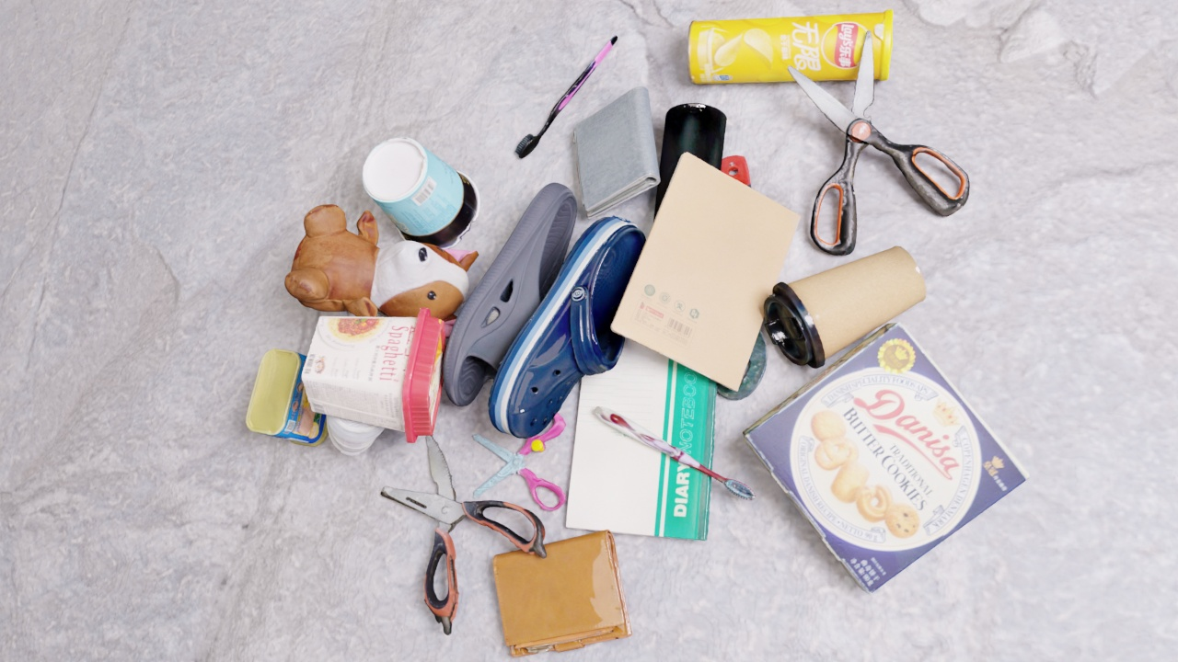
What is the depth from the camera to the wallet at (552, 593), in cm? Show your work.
Opposite edges: (498, 606), (620, 583)
Real size parallel to the image plane ≈ 12.6 cm
Apparent size = √((620 − 498)² + (606 − 583)²) = 124 px
Focal length ≈ 840 px
Depth = focal length × real size / apparent size = 840 × 12.6 / 124 = 85.4 cm
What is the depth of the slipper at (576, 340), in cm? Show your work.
Opposite edges: (641, 230), (510, 435)
Real size parallel to the image plane ≈ 24.9 cm
Apparent size = √((641 − 510)² + (435 − 230)²) = 243 px
Depth = focal length × real size / apparent size = 840 × 24.9 / 243 = 86.1 cm
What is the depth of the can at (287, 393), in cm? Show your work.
Opposite edges: (287, 350), (287, 440)
Real size parallel to the image plane ≈ 10.3 cm
Apparent size = 440 − 350 = 90 px
Depth = focal length × real size / apparent size = 840 × 10.3 / 90 = 96.1 cm
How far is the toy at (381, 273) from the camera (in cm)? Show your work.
Opposite edges: (297, 246), (464, 300)
Real size parallel to the image plane ≈ 19.0 cm
Apparent size = √((464 − 297)² + (300 − 246)²) = 176 px
Depth = focal length × real size / apparent size = 840 × 19.0 / 176 = 90.7 cm
